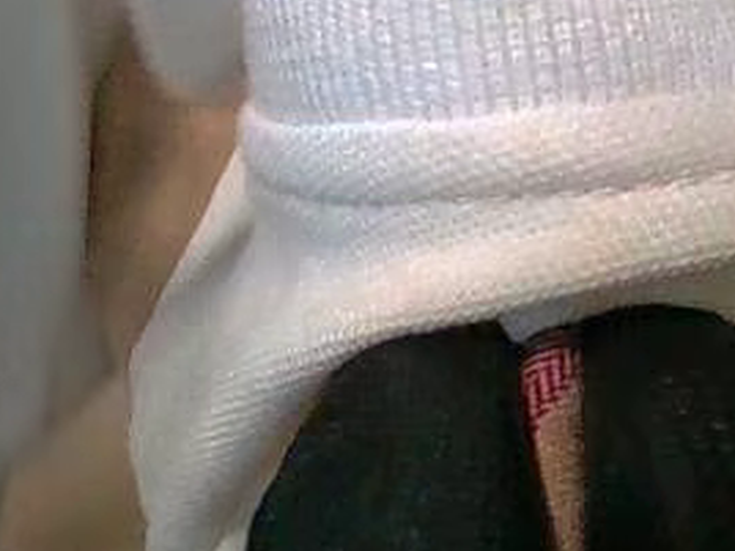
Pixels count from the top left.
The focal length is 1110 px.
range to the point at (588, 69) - 71 millimetres
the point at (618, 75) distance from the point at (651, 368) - 19 millimetres
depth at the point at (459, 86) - 72 millimetres
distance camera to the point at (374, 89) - 76 millimetres
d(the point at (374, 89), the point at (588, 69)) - 15 millimetres
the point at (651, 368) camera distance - 68 millimetres
